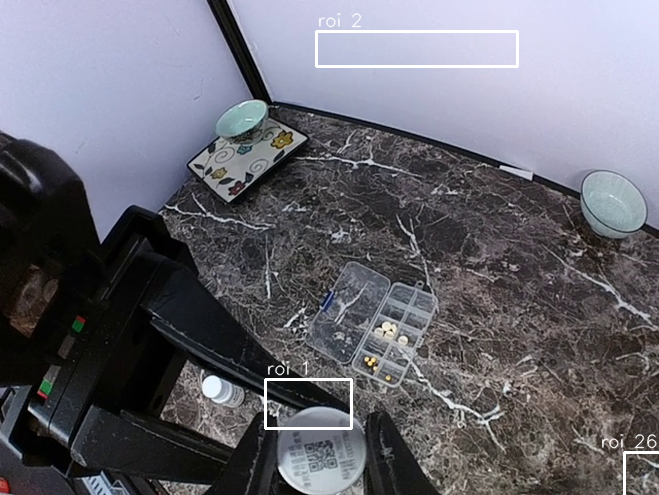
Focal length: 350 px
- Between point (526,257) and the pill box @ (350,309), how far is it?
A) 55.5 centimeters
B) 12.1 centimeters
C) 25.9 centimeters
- C)
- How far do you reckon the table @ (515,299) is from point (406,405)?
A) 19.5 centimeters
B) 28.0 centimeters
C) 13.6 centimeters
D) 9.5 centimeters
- A)
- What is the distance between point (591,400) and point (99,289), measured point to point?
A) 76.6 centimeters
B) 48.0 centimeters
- B)
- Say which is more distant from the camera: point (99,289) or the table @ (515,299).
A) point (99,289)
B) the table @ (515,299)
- B)
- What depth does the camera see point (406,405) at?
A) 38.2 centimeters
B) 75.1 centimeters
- A)
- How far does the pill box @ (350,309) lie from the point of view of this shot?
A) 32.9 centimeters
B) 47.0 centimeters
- B)
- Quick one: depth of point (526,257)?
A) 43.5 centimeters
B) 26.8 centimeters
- A)
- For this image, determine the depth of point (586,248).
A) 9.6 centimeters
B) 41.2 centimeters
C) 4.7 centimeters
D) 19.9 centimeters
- B)
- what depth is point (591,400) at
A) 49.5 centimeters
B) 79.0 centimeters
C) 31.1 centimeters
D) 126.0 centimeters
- C)
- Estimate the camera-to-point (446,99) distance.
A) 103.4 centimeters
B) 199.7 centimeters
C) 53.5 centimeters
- C)
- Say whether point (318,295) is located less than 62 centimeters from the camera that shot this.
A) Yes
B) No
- A)
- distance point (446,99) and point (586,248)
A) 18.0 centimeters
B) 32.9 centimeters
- B)
